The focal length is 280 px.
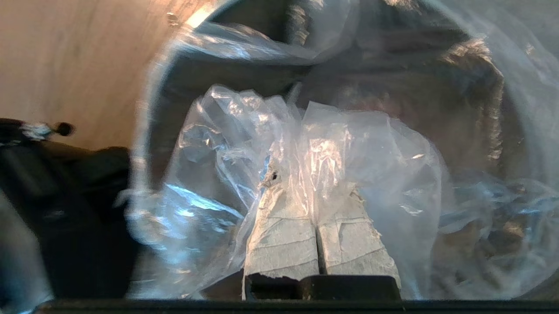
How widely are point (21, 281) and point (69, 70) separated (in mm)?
510

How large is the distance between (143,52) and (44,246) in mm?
397

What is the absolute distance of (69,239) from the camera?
366mm

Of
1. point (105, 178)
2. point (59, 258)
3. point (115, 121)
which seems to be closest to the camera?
point (59, 258)

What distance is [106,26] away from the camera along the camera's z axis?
601 mm

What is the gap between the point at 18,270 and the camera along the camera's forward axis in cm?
35.5

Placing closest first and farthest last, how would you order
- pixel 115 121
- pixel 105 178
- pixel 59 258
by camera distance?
pixel 59 258, pixel 105 178, pixel 115 121

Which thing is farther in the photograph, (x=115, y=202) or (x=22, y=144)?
(x=115, y=202)

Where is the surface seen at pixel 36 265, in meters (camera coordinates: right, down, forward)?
(-0.294, 0.128, 0.339)

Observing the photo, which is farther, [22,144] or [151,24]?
[151,24]

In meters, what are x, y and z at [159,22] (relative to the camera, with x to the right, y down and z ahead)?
(-0.236, -0.267, 0.546)

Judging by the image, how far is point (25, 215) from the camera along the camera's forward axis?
0.347m

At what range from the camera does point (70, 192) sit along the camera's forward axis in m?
0.410

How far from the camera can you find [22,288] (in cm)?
35.6

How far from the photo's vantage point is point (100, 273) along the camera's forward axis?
0.398 m

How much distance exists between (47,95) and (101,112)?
19.9 cm

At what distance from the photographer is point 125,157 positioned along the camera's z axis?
53.6 cm

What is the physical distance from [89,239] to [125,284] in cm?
10.2

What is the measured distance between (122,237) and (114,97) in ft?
1.072

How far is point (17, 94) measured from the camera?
0.753 metres

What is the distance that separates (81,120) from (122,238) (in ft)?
1.239

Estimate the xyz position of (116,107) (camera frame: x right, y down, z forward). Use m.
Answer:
(-0.360, -0.115, 0.616)

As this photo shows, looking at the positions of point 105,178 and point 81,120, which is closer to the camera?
point 105,178
